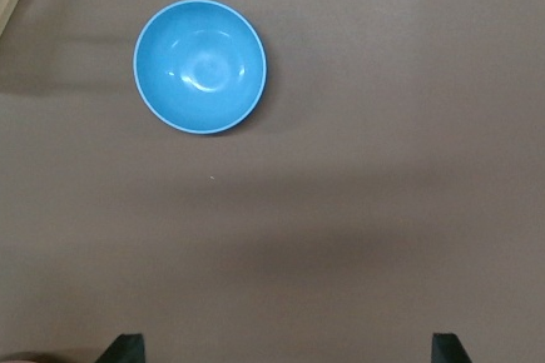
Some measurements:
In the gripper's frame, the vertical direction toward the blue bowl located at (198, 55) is up.
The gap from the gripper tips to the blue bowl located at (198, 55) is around 43 cm.
